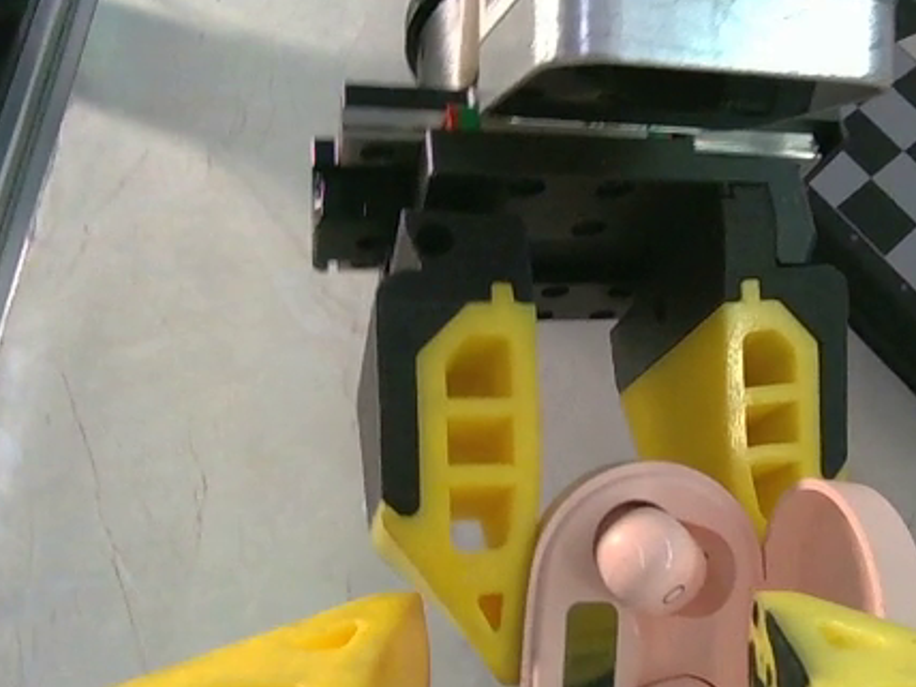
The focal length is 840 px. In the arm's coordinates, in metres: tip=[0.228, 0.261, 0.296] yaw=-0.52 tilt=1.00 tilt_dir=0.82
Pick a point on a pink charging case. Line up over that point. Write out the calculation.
Pink charging case: at (640, 662)
Spot straight below the gripper: (486, 682)
Offset right in the picture: about 0.022 m
Offset up in the picture: about 0.002 m
Picture right, in the arm's axes = (cos(yaw), sin(yaw)) = (cos(-0.52), sin(-0.52)) = (0.868, -0.497)
Picture up, in the arm's axes = (-sin(yaw), cos(yaw)) = (0.497, 0.868)
Move = offset right * picture right + offset up * picture up = 0.022 * (0.868, -0.497) + 0.002 * (0.497, 0.868) = (0.020, -0.009) m
New position = tip + move = (0.228, 0.261) + (0.020, -0.009) = (0.248, 0.252) m
Distance to move = sqrt(0.020^2 + (-0.009)^2) = 0.022 m
Lined up to begin with (within 0.02 m)? 0.022 >= 0.02, so no
